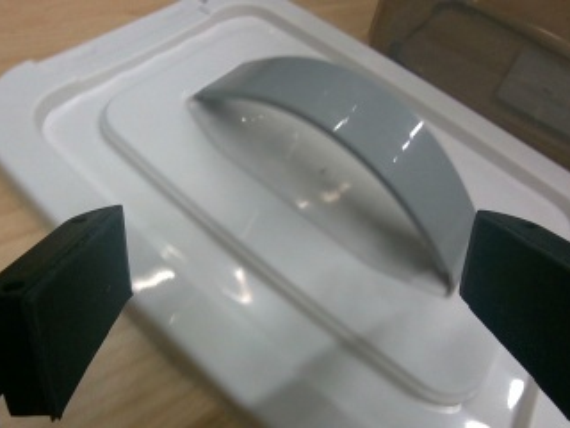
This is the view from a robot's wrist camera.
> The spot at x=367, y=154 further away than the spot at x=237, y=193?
no
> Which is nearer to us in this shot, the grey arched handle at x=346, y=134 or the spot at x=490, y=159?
the grey arched handle at x=346, y=134
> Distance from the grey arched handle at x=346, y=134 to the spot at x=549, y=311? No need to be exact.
7 cm
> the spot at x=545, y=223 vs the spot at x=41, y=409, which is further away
the spot at x=545, y=223
